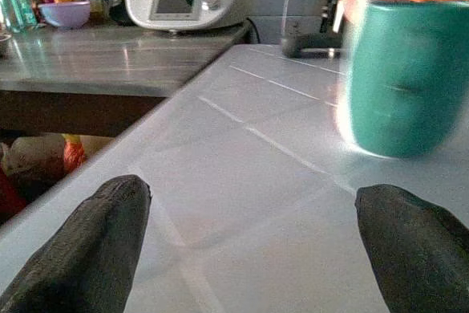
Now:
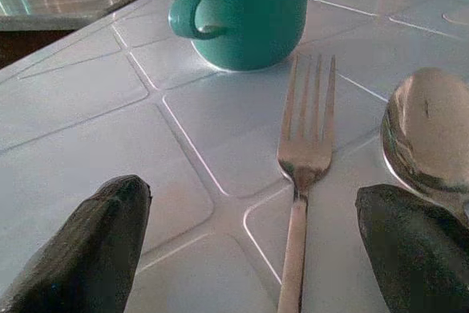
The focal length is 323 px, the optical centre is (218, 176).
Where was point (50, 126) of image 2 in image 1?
[254, 215]
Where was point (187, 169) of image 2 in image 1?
hidden
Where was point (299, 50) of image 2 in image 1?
hidden
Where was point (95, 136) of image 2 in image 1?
[318, 229]
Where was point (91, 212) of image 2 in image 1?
on the gripper
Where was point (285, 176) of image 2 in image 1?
out of view
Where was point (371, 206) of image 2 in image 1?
on the gripper
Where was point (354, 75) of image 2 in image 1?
out of view
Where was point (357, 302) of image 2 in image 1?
out of view
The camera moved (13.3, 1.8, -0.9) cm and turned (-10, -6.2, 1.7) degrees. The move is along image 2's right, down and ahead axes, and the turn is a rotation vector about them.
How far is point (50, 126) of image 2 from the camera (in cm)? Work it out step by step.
Same point in image 1: (254, 215)
Lens distortion: small
With the camera's turn undone = (254, 215) rotated by (10, 6.2, -1.7) degrees = (290, 157)
Disparity in x = 290 - 50 = 240 px
Pixels from centre = 290 - 218 = 72 px
Depth = (focal length × move right - pixels from centre × move ahead) / disparity = (323 × 13.3 - 72 × (-0.9)) / 240 = (4295.9 - (-64.8)) / 240 = 4360.7 / 240 = 18.2 cm
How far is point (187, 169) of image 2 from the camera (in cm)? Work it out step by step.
Same point in image 1: hidden, so can't triangulate
Depth by eye ≈ 14.0 cm
